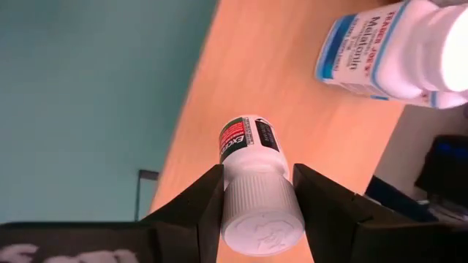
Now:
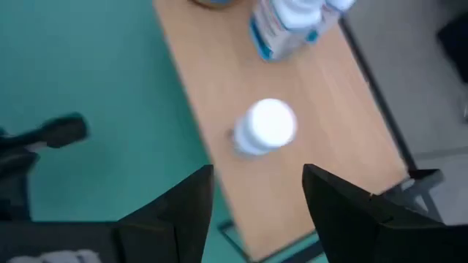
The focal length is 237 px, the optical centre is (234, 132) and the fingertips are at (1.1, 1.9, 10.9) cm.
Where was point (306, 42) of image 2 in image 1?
[369, 96]
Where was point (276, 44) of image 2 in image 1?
[344, 79]
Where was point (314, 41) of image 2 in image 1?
[375, 99]
